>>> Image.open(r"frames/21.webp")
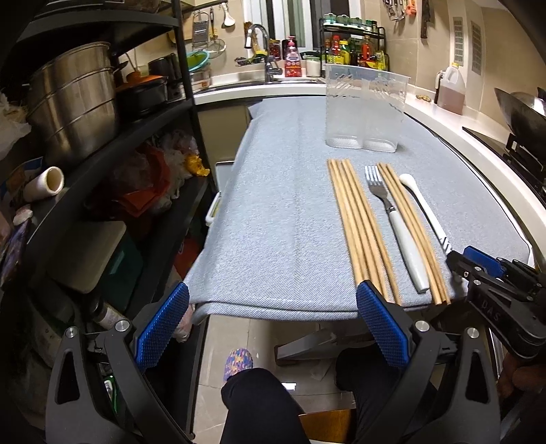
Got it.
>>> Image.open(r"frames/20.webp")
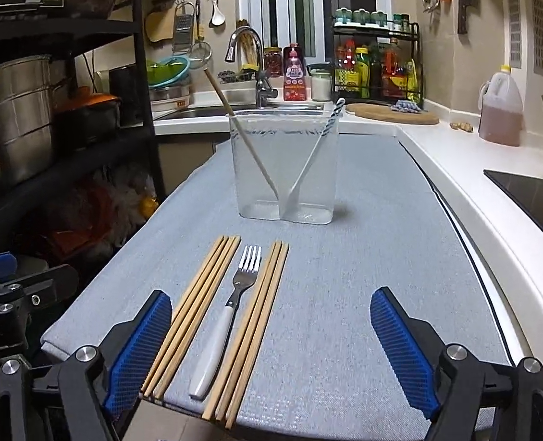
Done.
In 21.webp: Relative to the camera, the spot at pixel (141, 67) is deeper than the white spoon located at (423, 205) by 46cm.
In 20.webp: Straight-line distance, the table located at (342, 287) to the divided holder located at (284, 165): 18cm.
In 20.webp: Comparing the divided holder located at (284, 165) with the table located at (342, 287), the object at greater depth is the divided holder.
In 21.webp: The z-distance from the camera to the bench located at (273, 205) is 24cm.
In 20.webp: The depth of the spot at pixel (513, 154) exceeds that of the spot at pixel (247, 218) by 14cm.
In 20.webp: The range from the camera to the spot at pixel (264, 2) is 125cm.
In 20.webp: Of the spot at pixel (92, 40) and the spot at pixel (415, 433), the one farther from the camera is the spot at pixel (92, 40).
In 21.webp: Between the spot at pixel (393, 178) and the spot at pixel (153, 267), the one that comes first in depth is the spot at pixel (393, 178).
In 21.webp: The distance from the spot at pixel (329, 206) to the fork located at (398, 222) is 8cm.
